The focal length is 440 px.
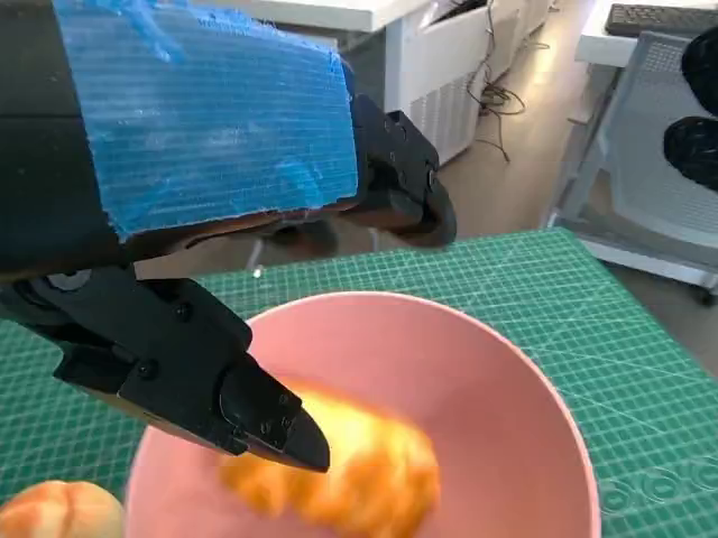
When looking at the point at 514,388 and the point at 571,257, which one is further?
the point at 571,257

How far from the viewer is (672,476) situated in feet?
0.906

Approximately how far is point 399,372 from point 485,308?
5.73 inches

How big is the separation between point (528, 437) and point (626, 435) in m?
0.125

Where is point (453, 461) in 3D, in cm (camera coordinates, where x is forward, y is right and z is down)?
(26.0, 5.7, 11.2)

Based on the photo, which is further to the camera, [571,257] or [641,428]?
[571,257]

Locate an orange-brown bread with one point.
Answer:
(359,476)

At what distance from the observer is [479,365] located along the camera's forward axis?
252 millimetres

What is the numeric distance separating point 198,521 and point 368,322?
13.6 centimetres

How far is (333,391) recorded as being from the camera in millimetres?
268

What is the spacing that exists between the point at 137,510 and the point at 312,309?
0.128 m

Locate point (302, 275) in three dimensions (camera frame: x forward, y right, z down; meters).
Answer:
(0.429, -0.054, 0.003)

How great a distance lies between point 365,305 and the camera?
0.879ft

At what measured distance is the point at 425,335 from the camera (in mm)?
267

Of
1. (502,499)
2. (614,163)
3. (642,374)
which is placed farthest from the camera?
(614,163)

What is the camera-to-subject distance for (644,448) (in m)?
0.291

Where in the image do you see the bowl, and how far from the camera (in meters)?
[505, 405], 0.240 meters

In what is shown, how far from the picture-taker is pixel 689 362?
343mm

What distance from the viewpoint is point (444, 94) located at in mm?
1587
